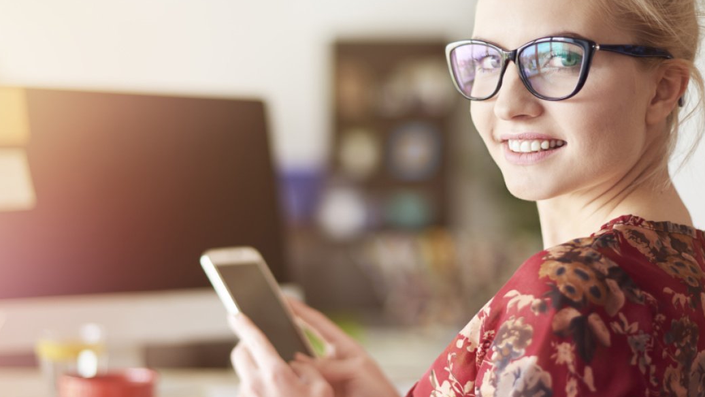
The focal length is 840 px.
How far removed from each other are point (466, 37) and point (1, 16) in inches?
135

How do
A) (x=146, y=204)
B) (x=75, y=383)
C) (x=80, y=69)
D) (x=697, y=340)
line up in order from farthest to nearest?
(x=80, y=69), (x=146, y=204), (x=75, y=383), (x=697, y=340)

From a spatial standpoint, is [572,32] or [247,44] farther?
[247,44]

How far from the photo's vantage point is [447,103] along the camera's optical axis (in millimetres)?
6713

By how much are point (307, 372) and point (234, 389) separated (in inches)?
26.9

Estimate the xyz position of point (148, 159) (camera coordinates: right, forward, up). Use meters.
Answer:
(-0.38, 1.58, 0.07)

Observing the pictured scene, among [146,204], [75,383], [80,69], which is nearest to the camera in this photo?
[75,383]

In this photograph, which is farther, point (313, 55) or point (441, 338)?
point (313, 55)

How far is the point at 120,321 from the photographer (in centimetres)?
150

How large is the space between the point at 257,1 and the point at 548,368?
6306 mm

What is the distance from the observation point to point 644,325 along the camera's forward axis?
2.21 feet

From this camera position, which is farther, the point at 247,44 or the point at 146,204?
the point at 247,44

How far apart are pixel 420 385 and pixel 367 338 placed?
193 inches

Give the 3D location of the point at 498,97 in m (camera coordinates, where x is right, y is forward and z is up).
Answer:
(0.14, 0.83, 0.10)

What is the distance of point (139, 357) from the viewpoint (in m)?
1.97

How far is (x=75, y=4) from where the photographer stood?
6284mm

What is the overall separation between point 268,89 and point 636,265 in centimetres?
611

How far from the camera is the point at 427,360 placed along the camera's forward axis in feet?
16.4

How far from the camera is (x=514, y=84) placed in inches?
32.1

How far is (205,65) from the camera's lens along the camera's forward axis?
6591 millimetres

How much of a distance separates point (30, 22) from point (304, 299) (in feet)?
9.27

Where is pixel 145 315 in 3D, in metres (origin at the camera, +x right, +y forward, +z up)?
(-0.38, 1.54, -0.21)

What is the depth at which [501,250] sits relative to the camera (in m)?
4.76
